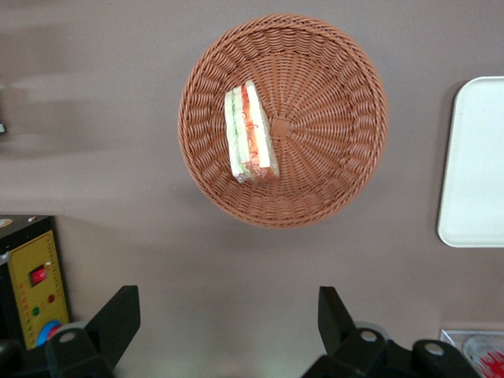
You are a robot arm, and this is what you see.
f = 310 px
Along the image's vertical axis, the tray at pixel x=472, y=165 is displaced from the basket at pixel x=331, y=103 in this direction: down.
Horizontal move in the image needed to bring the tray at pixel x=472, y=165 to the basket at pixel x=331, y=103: left.
